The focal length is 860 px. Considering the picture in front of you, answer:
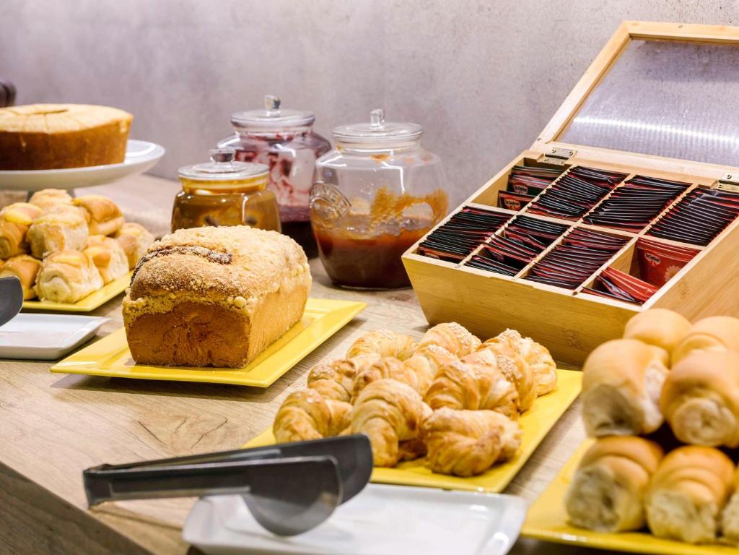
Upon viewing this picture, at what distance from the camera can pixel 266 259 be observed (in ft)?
4.19

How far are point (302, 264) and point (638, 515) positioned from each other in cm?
77

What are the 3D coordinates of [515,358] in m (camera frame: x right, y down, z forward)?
(0.18, 0.10, 1.04)

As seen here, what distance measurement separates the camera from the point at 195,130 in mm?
2502

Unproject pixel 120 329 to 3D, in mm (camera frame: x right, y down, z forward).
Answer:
(-402, 84, 1384)

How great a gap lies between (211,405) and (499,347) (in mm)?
394

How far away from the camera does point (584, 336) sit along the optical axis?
1170 mm

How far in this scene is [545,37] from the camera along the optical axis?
166cm

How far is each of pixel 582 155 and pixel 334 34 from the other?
2.74 feet

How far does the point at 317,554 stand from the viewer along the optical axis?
0.76 metres

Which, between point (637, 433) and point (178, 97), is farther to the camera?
point (178, 97)

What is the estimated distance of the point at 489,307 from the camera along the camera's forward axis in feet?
4.12

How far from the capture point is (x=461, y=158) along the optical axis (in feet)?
6.16

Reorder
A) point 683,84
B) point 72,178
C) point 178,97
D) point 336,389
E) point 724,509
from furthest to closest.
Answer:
point 178,97
point 72,178
point 683,84
point 336,389
point 724,509

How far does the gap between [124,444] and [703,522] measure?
2.19 ft

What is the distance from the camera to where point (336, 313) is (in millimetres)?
1424

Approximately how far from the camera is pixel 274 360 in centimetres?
124

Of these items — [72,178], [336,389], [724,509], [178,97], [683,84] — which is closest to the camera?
[724,509]

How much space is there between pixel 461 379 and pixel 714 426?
0.95ft

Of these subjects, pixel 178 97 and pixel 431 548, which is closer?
pixel 431 548

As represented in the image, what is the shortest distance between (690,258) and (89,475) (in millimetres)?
810

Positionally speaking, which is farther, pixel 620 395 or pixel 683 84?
pixel 683 84

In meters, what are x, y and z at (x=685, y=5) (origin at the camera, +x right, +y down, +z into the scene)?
(0.54, -0.47, 1.48)
